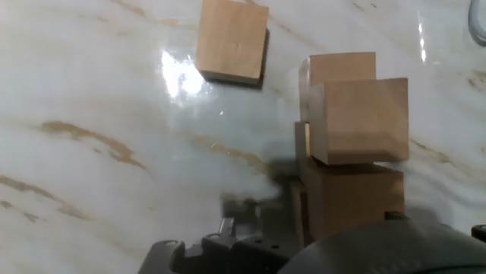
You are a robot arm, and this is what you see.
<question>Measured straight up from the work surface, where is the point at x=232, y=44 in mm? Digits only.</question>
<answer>58</answer>
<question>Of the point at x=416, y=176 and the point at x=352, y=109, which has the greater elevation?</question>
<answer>point at x=352, y=109</answer>
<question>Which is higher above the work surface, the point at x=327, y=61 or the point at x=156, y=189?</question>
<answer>point at x=327, y=61</answer>
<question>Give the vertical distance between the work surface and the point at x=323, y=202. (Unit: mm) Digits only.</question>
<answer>111</answer>
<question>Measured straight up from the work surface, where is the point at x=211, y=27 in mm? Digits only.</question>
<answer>58</answer>
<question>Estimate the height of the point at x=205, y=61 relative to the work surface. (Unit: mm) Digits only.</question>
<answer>58</answer>
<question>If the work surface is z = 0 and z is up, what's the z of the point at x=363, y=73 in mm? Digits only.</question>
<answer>62</answer>
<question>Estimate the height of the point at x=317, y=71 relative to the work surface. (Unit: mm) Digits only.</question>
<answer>61</answer>
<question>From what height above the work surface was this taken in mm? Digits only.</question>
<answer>359</answer>
